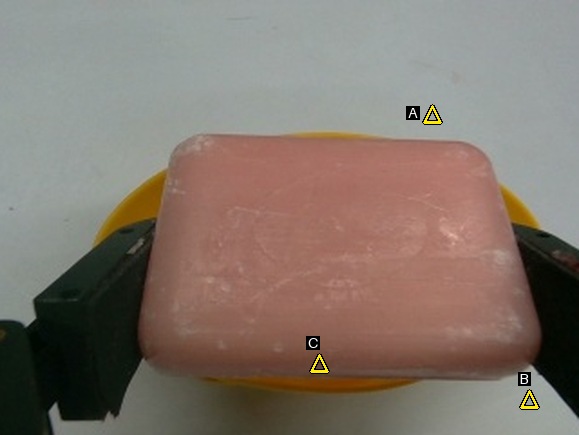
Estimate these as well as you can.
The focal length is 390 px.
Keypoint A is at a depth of 8.4 inches.
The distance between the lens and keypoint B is 5.8 inches.
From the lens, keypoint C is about 2.6 inches away.
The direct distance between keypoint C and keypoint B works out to 4.9 inches.
